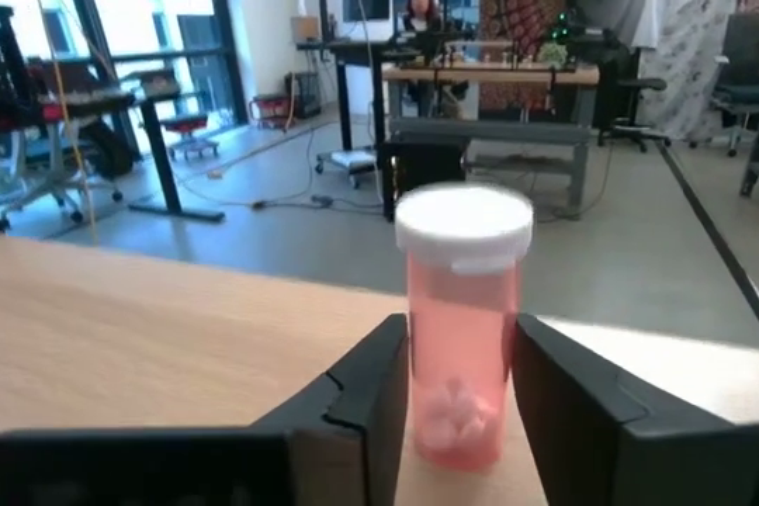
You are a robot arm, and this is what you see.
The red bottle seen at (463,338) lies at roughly nine centimetres from the camera.
